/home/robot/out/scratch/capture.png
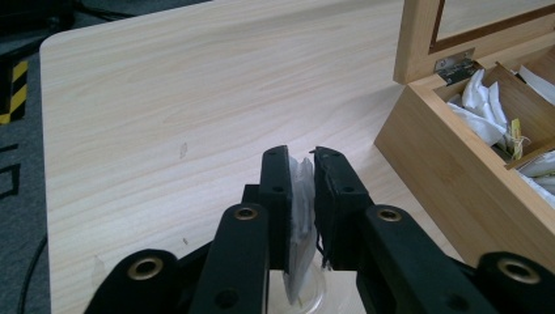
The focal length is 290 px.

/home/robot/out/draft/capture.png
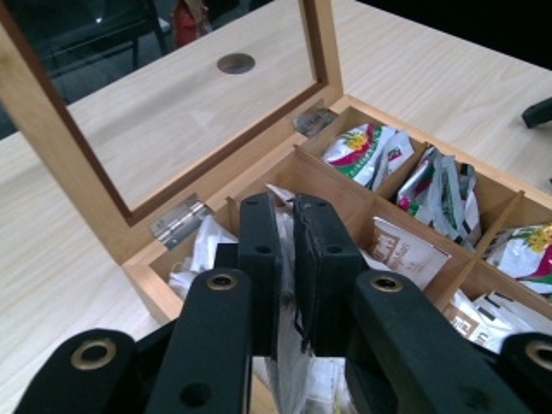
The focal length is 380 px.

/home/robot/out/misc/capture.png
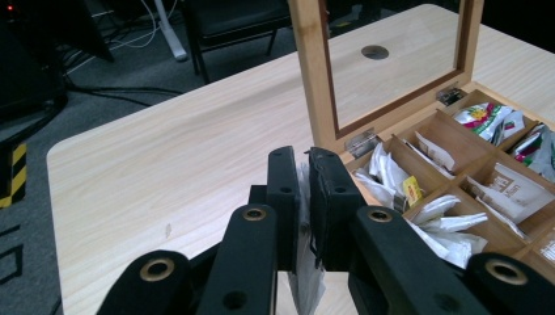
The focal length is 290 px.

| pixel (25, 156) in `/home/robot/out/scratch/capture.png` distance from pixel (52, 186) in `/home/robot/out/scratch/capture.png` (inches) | 39.4 |
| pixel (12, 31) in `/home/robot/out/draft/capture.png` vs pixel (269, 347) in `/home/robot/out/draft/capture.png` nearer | pixel (269, 347) in `/home/robot/out/draft/capture.png` |
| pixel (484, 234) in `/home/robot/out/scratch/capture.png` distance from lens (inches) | 7.3 |
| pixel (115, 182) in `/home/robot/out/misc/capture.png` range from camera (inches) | 14.3 |
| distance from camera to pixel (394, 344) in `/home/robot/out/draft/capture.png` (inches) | 2.3 |
